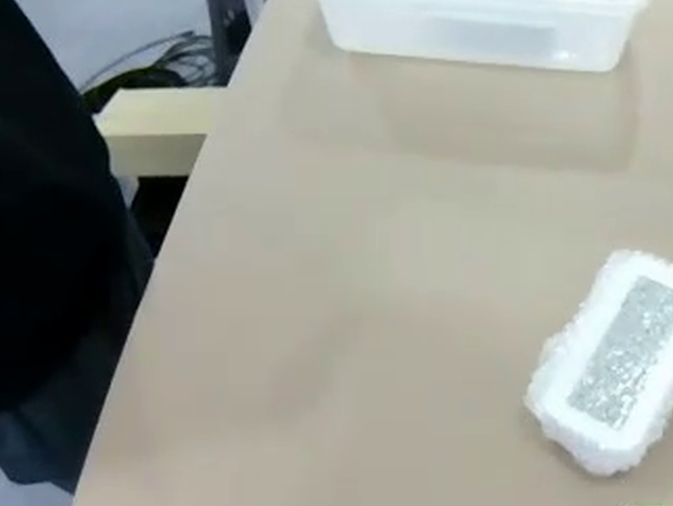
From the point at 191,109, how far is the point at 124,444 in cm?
133.7

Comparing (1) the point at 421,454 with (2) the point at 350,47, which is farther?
(2) the point at 350,47

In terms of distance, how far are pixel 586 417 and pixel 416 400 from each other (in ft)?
0.420

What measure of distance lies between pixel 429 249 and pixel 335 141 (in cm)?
15.3

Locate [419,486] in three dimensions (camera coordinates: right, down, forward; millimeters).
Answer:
(55, 157, 494)

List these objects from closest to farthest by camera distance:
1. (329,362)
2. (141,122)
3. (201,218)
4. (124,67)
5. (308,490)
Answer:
1. (308,490)
2. (329,362)
3. (201,218)
4. (141,122)
5. (124,67)

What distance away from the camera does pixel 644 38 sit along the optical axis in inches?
29.22

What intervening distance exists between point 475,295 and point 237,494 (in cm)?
23.4

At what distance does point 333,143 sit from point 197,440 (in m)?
0.302

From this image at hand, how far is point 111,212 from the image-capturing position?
758 mm

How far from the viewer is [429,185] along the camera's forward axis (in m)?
0.651

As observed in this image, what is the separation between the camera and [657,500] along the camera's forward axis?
463mm

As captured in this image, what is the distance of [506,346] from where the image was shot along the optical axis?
55.0 cm

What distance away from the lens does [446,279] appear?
1.937 feet

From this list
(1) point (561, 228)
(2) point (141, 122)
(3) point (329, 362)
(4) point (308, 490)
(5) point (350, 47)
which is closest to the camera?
(4) point (308, 490)

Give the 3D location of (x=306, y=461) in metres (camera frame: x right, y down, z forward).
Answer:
(-0.022, 0.144, 0.515)

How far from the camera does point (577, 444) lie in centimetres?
45.6

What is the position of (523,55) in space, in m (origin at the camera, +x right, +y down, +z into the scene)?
(0.179, -0.196, 0.713)

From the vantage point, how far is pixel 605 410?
17.80 inches

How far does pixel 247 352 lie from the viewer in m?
0.574

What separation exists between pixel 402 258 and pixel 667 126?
0.292m

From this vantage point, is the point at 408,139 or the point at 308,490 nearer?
the point at 308,490

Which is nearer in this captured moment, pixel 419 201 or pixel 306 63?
pixel 419 201
